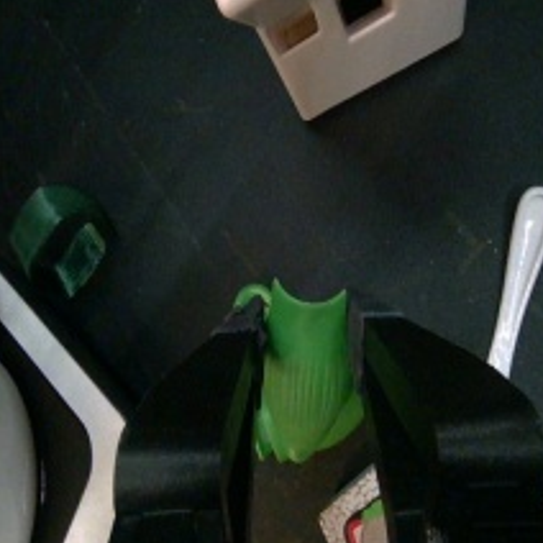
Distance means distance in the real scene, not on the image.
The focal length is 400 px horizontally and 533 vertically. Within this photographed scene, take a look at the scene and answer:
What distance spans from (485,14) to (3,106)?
280 mm

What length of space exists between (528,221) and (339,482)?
0.112 meters

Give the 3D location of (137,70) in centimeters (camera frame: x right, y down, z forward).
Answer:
(-7.6, -8.6, 22.9)

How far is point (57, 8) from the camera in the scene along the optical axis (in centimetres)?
25.4

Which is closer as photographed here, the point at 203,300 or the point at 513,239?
the point at 513,239

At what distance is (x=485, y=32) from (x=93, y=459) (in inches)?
8.92

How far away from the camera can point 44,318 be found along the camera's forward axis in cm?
20.7

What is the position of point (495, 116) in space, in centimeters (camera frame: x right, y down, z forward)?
(9.6, -5.0, 16.6)

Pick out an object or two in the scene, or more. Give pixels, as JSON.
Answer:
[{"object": "small green cube", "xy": [65, 242]}, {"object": "corn husk", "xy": [303, 400]}, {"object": "white house-shaped block", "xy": [341, 16]}]

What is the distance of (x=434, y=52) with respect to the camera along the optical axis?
0.177 m

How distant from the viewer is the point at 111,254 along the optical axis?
0.222 meters

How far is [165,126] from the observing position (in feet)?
0.720

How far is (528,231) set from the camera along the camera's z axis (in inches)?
6.09

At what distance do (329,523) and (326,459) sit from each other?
21 millimetres

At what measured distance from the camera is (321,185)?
0.189 meters

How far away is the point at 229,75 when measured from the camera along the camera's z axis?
0.210 m
